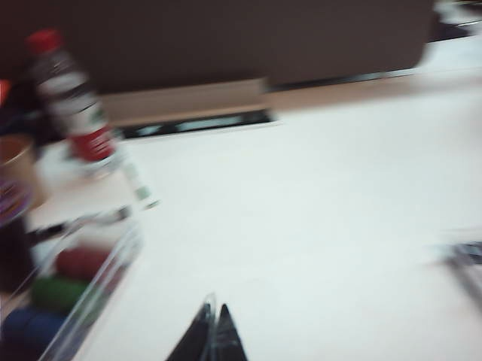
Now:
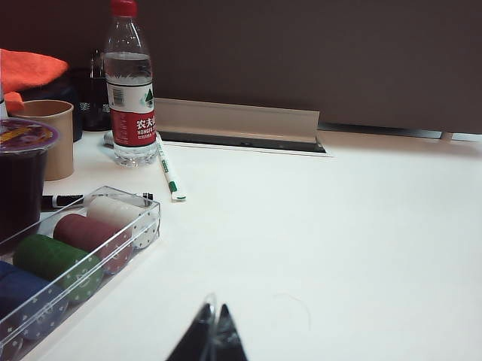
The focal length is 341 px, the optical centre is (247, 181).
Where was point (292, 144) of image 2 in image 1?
[243, 116]
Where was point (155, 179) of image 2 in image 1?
[123, 188]
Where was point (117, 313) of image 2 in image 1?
[125, 323]
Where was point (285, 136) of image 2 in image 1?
[235, 108]
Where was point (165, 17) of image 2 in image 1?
[90, 16]
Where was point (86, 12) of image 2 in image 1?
[10, 27]
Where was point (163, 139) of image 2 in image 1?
[120, 138]
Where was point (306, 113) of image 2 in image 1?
[248, 83]
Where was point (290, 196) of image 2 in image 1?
[246, 178]
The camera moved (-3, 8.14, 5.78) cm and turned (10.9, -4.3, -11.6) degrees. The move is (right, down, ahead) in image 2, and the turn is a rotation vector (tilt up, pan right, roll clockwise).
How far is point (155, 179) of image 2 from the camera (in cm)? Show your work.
Match in image 1: (123, 188)
Lens distortion: small
With the camera's turn undone = (123, 188) rotated by (-10.9, 4.3, 11.6) degrees = (144, 230)
Disparity in y = 230 - 179 = 51 px
Pixels from centre = 230 - 181 = 49 px
Depth = (focal length × move down - pixels from centre × move ahead) / disparity = (341 × 8.14 - 49 × 5.78) / 51 = (2775.74 - 283.22) / 51 = 2492.52 / 51 = 48.9 cm
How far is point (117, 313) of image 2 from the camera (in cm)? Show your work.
Match in image 1: (125, 323)
Lens distortion: small
With the camera's turn undone = (125, 323) rotated by (-10.9, 4.3, 11.6) degrees = (109, 373)
Disparity in y = 373 - 313 = 60 px
Pixels from centre = 373 - 181 = 192 px
Depth = (focal length × move down - pixels from centre × move ahead) / disparity = (341 × 8.14 - 192 × 5.78) / 60 = (2775.74 - 1109.76) / 60 = 1665.98 / 60 = 27.8 cm
